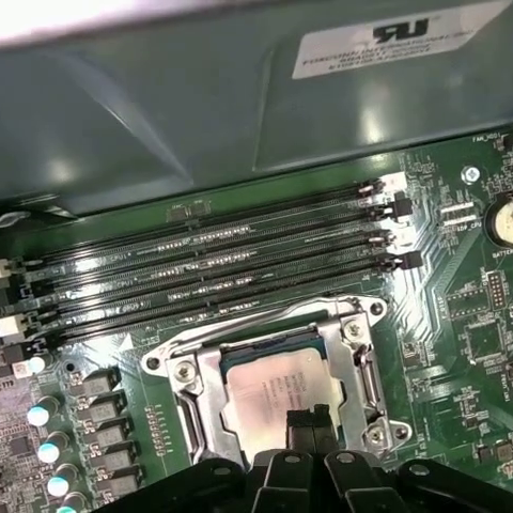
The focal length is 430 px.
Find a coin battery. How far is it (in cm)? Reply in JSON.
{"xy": [512, 219], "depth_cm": 17.7}
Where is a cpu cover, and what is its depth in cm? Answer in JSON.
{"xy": [351, 364], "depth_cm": 17.3}
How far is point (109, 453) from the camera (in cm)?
16.5
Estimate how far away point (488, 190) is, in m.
0.182
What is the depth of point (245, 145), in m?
0.114
